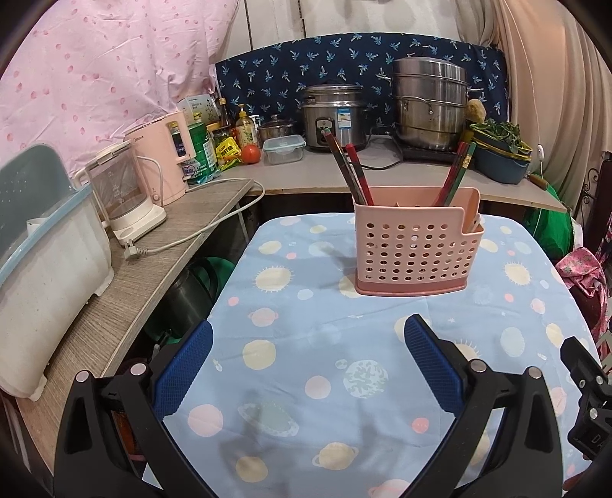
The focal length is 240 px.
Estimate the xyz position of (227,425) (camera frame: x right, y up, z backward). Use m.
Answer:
(-0.091, -0.202, -0.203)

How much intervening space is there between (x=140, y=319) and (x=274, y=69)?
1122mm

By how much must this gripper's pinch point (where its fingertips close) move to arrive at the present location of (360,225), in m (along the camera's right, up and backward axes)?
(0.066, 0.063, -0.148)

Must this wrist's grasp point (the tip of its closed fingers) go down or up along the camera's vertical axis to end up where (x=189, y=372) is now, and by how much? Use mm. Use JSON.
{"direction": "down", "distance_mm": 17}

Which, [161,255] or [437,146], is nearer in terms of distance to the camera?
[161,255]

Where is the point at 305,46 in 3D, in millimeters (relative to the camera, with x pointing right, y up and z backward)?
(-4, 904, -767)

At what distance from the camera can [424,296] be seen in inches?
12.46

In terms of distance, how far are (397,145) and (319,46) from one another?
59.7cm

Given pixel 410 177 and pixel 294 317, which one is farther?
pixel 410 177

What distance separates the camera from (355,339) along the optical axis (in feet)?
0.929

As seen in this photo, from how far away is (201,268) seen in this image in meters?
0.615

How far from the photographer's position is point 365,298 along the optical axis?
0.333 meters

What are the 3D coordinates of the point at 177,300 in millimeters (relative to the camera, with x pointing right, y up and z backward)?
(-317, -126, -504)

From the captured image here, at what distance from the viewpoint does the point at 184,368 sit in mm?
77

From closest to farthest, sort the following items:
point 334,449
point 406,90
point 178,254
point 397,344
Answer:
1. point 334,449
2. point 397,344
3. point 178,254
4. point 406,90

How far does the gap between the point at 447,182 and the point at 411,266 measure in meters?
0.126

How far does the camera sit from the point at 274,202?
0.674 meters

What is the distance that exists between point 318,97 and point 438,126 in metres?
0.425

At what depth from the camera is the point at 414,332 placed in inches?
3.94

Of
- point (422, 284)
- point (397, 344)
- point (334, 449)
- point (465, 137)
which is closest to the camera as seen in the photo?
point (334, 449)

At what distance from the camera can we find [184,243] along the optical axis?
39.5 cm

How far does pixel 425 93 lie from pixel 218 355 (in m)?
0.840

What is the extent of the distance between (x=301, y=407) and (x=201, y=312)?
448 mm

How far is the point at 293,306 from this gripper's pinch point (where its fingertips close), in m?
0.219

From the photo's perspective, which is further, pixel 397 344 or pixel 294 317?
pixel 294 317

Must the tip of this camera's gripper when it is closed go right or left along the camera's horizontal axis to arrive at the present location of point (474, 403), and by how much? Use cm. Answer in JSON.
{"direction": "right", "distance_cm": 5.1}

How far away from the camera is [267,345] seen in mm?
292
